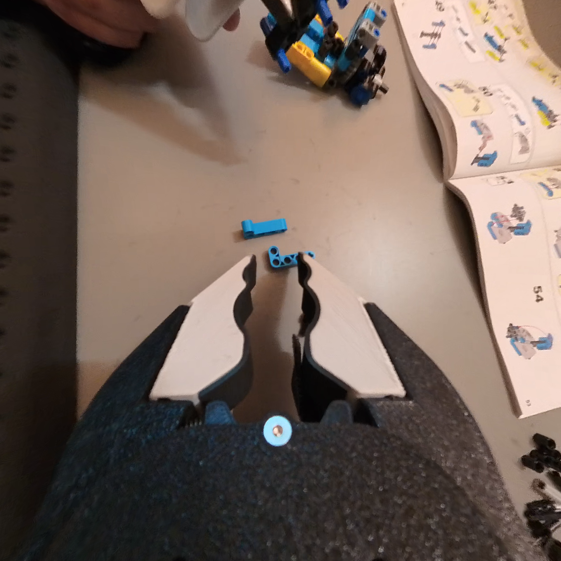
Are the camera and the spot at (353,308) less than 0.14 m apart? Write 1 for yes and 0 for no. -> 1
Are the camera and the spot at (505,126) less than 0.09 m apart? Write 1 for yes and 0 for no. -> 0
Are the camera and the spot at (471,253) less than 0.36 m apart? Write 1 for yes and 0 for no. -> 1
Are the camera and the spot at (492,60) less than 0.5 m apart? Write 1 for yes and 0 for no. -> 1
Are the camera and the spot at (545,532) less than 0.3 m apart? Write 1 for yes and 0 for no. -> 1
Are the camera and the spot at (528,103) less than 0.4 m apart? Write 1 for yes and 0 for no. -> 1
